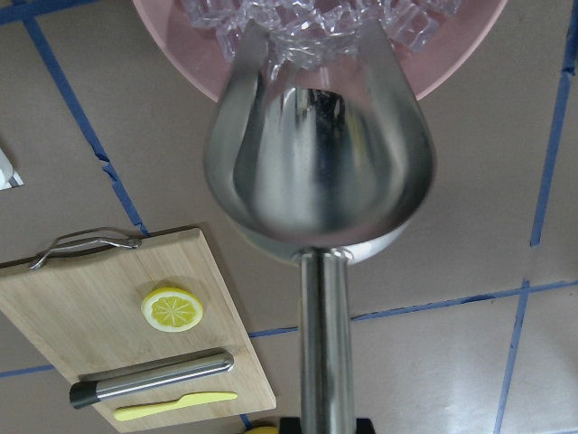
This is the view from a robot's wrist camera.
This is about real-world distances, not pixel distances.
The estimated distance from the spot at pixel (x=302, y=297) to the spot at pixel (x=210, y=245) is 33cm.
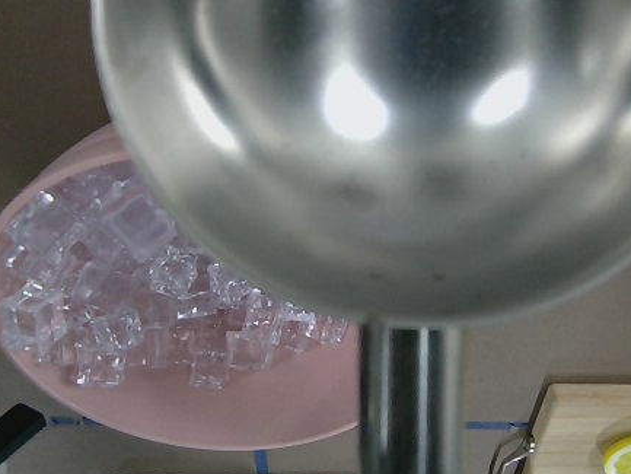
The estimated distance from the spot at pixel (x=402, y=228) to the spot at pixel (x=452, y=133) is 2cm.
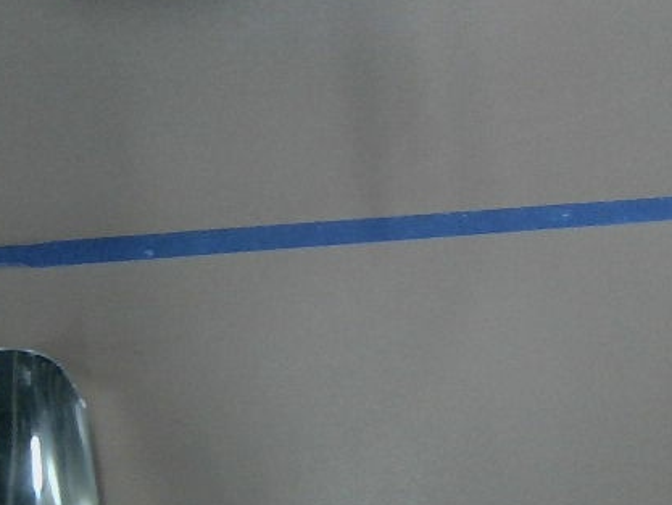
The estimated distance from the spot at pixel (x=157, y=405) to the spot at pixel (x=102, y=304) is 5cm.
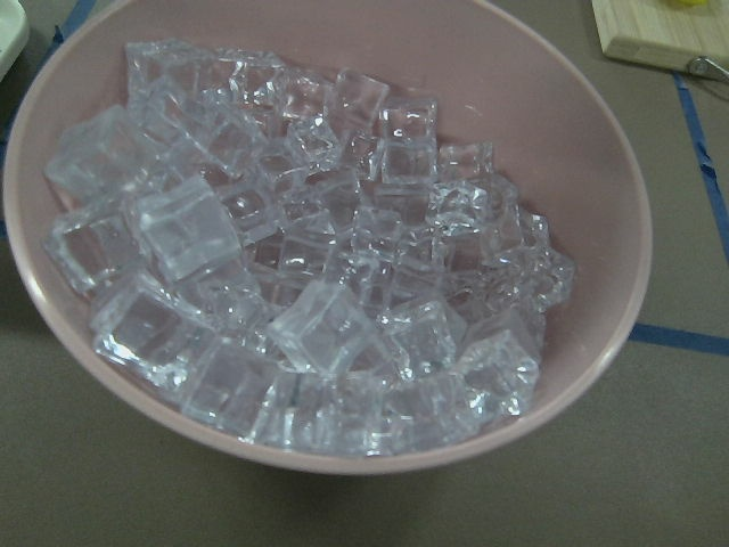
The estimated distance from the spot at pixel (x=341, y=223) to the spot at pixel (x=183, y=293) is 7cm.
